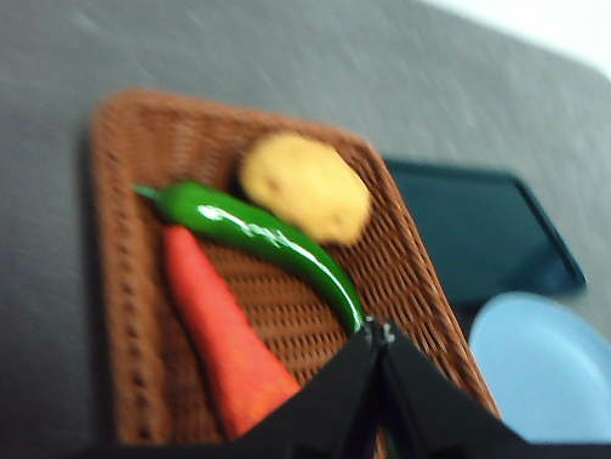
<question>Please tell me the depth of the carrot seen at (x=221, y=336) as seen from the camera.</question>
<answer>28 centimeters</answer>
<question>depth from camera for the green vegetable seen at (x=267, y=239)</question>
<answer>34 centimeters</answer>
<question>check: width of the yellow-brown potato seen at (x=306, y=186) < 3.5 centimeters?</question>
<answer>no</answer>
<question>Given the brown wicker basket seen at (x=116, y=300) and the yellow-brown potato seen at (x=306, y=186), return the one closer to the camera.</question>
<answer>the brown wicker basket</answer>
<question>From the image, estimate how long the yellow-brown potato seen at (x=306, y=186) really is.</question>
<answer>9 centimeters</answer>
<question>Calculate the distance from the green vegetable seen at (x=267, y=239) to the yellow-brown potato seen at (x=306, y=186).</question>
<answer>4 centimeters</answer>
